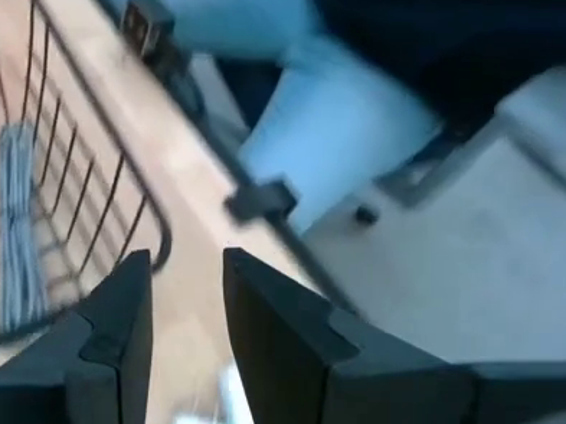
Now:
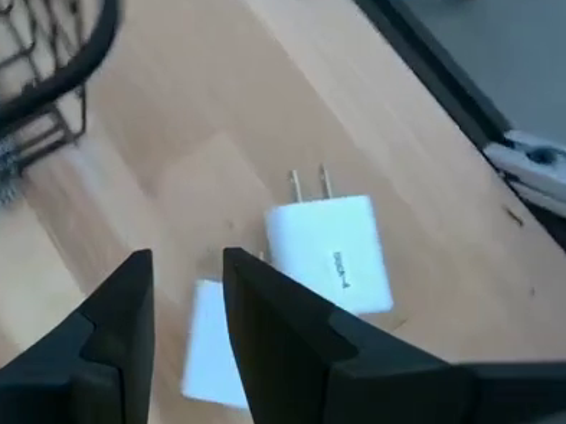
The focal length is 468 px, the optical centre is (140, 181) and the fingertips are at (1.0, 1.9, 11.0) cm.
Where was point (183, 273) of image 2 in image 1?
[165, 408]
